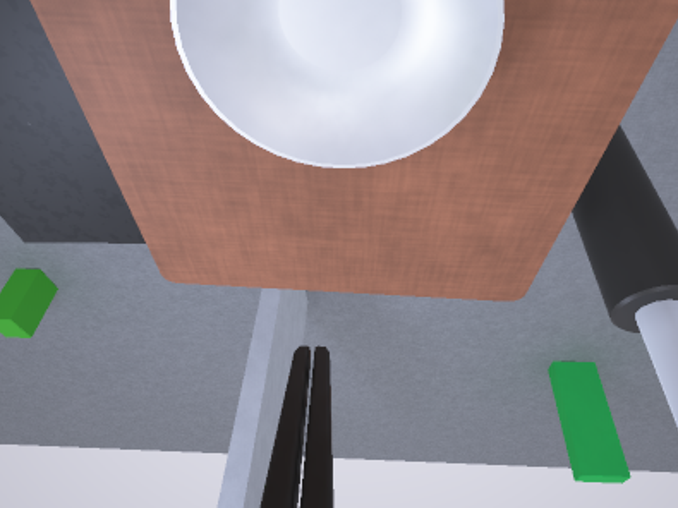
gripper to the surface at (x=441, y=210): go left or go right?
Right.
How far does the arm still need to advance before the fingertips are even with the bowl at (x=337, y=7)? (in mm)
223 mm.
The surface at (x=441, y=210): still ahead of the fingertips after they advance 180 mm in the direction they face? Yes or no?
Yes.
